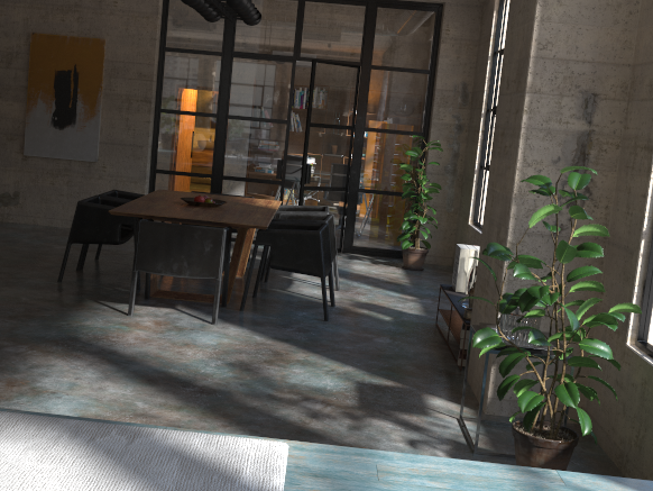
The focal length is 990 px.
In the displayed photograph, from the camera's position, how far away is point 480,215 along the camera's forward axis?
11.0m

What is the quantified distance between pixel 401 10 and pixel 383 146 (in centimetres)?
165

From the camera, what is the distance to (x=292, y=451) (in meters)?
3.62

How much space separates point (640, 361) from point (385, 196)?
7.46m

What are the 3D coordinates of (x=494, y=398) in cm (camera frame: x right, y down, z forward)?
(99, 91, 600)

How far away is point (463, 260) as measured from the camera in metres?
8.17

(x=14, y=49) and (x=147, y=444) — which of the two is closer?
(x=147, y=444)

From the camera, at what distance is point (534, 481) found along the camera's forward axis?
3.60m

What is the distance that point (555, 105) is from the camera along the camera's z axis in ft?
19.0

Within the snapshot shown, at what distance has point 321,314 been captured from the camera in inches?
335

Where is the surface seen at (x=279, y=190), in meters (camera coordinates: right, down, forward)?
(-0.59, -0.69, 12.42)

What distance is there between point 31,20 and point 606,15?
26.9 ft

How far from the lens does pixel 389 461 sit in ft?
11.9

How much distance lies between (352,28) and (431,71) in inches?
42.8

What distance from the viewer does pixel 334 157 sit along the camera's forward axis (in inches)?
479

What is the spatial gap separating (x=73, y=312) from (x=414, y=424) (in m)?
3.11

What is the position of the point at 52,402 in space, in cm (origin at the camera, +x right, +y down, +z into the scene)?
(-149, 85, 530)

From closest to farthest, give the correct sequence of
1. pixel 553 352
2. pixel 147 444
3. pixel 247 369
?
pixel 147 444 → pixel 553 352 → pixel 247 369

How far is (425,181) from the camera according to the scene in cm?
1152

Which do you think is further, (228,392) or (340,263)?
(340,263)

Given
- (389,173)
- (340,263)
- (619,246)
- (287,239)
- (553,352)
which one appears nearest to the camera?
(553,352)

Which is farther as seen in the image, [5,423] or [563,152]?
[563,152]

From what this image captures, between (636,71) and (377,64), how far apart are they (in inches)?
266
